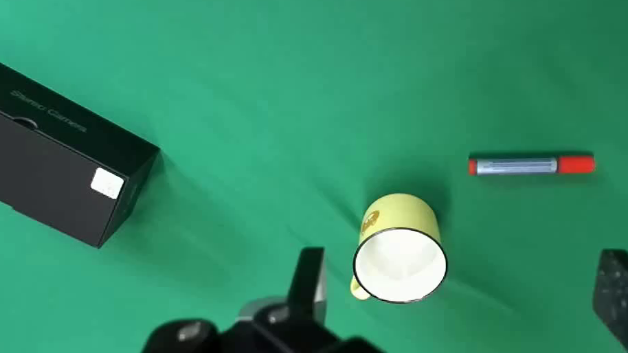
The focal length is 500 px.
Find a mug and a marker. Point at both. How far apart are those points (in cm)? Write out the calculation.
Mug: pixel (398, 264), depth ≈ 57.8 cm
Marker: pixel (576, 164), depth ≈ 52.5 cm
Offset in the image plane ≈ 21.2 cm
Depth offset = 57.8 - 52.5 = 5.3 cm
Straight-line distance = √(offset in the image plane² + depth offset²) = √(21.2² + 5.3²) = 21.9 cm
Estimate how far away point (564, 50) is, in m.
0.479
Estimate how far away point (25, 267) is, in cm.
64.8
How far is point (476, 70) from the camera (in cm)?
49.2
